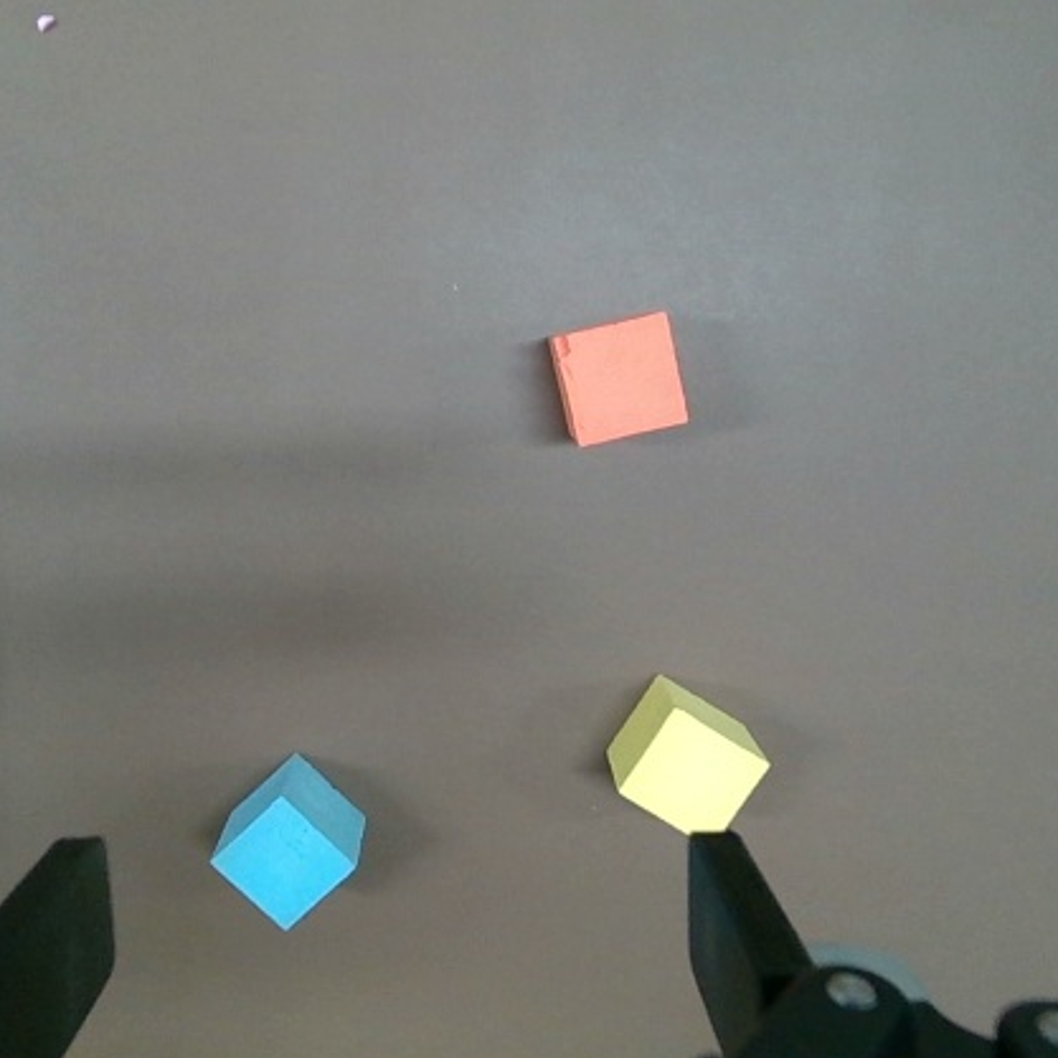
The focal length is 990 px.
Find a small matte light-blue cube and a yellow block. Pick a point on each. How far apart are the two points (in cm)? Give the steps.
Small matte light-blue cube: at (290, 841), depth ≈ 55.3 cm
Yellow block: at (691, 764), depth ≈ 54.2 cm
Gap in the image plane ≈ 22.8 cm
Depth gap = 55.3 − 54.2 = 1.1 cm
Straight-line distance = √(gap in the image plane² + depth gap²) = √(22.8² + 1.1²) = 22.8 cm
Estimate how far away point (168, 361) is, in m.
0.574
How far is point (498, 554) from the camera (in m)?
0.588
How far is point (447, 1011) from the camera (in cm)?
63.1
